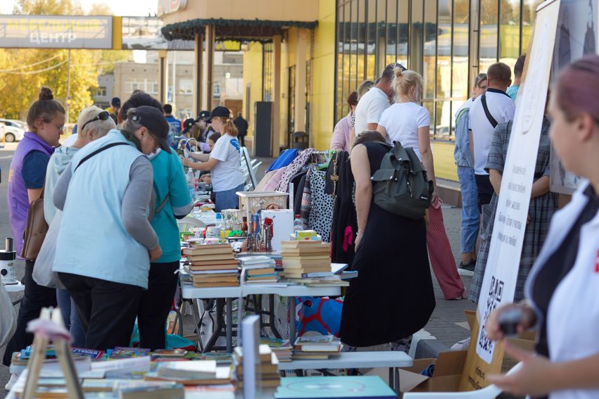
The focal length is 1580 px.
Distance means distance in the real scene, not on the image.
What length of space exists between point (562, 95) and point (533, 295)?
577mm

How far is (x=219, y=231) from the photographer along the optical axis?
11754 millimetres

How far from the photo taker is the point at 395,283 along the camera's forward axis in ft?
33.2

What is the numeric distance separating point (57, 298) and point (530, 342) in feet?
11.2

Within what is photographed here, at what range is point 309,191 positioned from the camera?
13.6 m

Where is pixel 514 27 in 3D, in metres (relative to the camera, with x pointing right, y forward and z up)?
(3.45, 25.38, 2.75)

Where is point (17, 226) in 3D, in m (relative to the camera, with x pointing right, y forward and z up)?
(-1.99, 11.11, -0.19)

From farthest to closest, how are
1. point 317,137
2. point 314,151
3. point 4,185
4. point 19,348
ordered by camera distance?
point 317,137, point 4,185, point 314,151, point 19,348

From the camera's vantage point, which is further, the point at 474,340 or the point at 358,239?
the point at 358,239

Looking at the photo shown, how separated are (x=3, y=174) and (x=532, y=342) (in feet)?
135

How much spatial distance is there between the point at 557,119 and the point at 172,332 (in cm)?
917

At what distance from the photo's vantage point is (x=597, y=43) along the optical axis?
8.36 meters

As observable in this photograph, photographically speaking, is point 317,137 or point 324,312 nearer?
point 324,312

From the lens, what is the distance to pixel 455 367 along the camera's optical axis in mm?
8692

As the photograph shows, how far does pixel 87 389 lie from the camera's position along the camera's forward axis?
533cm

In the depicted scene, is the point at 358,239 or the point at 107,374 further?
the point at 358,239

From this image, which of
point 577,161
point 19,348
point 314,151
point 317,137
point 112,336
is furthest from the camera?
point 317,137

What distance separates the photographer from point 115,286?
783 centimetres

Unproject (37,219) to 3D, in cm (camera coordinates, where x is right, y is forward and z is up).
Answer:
(-169, 1016, -13)

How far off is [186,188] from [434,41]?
24.3 m

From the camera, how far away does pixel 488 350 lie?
7846 millimetres

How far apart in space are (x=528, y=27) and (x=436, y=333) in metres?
13.5

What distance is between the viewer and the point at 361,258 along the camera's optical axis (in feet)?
33.1
